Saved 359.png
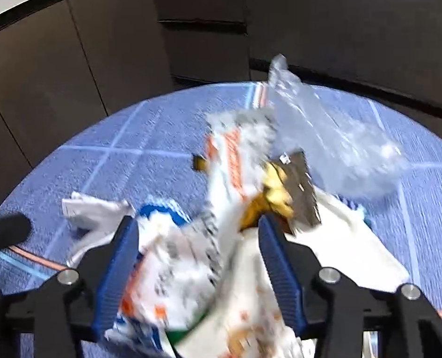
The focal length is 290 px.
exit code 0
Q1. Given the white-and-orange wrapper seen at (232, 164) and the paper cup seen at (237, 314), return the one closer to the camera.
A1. Closer: the paper cup

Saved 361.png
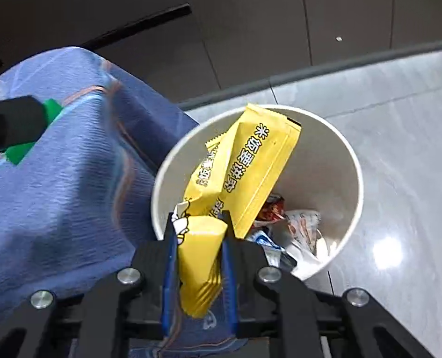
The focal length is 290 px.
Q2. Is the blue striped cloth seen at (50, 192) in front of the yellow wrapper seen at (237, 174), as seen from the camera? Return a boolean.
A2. False

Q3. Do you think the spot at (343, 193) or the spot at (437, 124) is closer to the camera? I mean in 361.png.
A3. That's the spot at (343, 193).

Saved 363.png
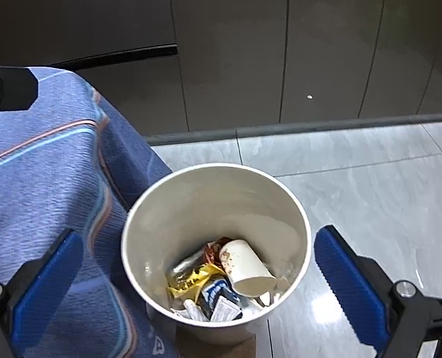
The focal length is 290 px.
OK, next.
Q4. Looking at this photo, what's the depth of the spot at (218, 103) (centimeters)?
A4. It's about 95.4 cm away.

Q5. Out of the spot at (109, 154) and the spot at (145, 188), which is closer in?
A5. The spot at (109, 154) is in front.

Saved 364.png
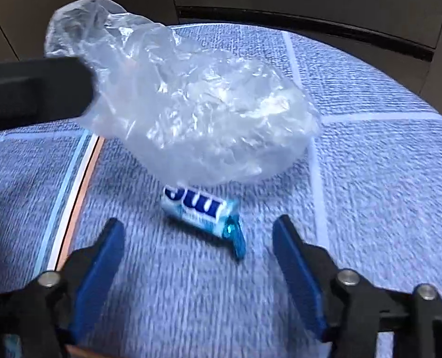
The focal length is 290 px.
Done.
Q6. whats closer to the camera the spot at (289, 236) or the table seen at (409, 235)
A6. It looks like the spot at (289, 236) is nearer.

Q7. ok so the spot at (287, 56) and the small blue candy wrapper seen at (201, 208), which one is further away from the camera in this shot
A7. I think the spot at (287, 56).

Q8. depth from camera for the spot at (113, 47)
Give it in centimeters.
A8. 12.7 cm or so.

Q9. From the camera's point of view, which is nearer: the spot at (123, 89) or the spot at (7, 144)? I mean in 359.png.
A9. Looks like the spot at (7, 144).

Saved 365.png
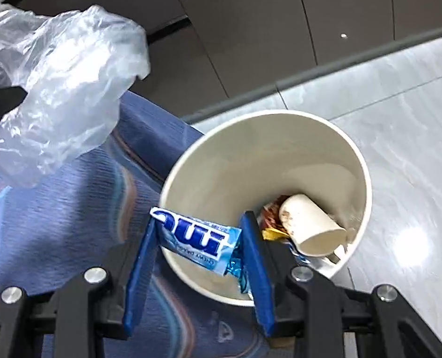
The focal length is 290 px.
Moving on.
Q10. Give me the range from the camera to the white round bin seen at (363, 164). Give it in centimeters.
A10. Maybe 21.8 cm.

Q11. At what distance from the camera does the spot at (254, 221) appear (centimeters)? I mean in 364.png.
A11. Its depth is about 15.3 cm.

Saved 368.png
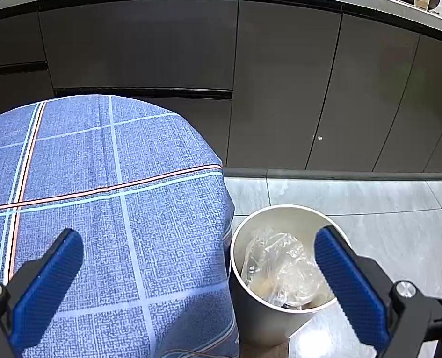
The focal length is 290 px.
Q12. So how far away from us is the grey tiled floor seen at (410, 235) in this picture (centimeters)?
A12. Close to 100.6 cm.

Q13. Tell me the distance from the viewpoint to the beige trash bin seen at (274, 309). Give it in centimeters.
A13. Maybe 34.9 cm.

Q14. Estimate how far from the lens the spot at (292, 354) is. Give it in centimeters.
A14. Roughly 69.8 cm from the viewpoint.

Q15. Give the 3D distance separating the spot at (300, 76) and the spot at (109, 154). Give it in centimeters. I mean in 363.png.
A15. It comes to 75.7 cm.

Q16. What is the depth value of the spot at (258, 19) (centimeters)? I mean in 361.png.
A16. I'd say 75.8 cm.

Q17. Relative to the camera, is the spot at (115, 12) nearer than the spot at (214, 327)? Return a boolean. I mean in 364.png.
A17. False

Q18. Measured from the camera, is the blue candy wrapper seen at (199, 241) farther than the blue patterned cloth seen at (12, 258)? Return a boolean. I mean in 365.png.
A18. False

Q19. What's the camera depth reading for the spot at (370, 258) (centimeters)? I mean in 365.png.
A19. I'd estimate 59.5 cm.

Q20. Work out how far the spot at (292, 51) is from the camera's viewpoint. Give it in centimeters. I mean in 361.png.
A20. About 86.8 cm.

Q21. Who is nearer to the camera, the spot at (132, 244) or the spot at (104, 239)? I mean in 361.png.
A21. The spot at (104, 239), by the look of it.

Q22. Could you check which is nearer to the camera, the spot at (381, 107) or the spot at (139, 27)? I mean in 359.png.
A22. Going with the spot at (381, 107).

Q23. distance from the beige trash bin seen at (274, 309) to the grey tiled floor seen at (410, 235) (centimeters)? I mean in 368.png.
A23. Approximately 98.1 cm.

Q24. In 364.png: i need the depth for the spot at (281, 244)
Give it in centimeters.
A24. It's about 10.8 cm away.

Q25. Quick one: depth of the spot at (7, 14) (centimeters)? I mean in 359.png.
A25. The spot at (7, 14) sits about 46.9 cm away.

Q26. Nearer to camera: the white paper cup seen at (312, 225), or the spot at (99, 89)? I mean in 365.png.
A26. It looks like the spot at (99, 89) is nearer.

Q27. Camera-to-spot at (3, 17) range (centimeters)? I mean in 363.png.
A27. Roughly 59.3 cm from the viewpoint.

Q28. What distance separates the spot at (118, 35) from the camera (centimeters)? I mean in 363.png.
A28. It's about 72.4 cm away.

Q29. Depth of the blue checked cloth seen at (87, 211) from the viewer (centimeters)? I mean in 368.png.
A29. I'd say 32.8 cm.

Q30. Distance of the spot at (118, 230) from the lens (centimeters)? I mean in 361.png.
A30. 22.0 cm or so.

